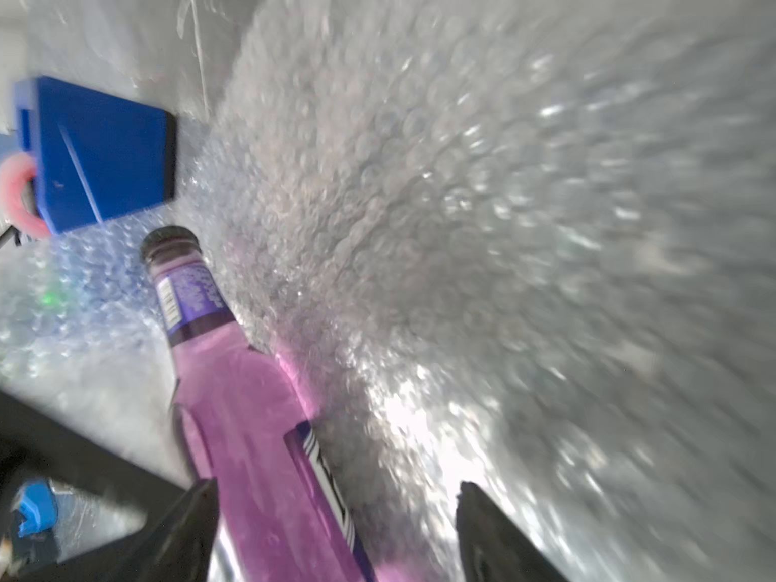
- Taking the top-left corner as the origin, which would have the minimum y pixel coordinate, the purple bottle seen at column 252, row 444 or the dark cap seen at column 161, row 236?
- The dark cap
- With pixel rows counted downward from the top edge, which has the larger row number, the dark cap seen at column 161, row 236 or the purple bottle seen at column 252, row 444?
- The purple bottle
